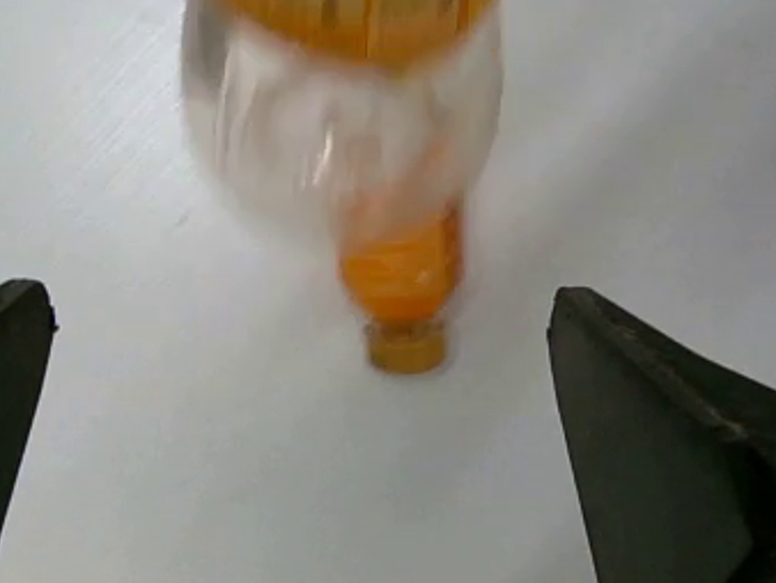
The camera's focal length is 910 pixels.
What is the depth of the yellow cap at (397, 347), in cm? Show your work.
Physical span ≈ 3.9 cm
Edges: (368, 349), (446, 346)
Apparent span = √((446 − 368)² + (349 − 346)²) = 78 px
Depth = focal length × physical span / apparent span = 910 × 3.9 / 78 = 45.5 cm
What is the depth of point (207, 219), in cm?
48.5
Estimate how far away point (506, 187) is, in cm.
48.0
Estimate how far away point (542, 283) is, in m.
0.477
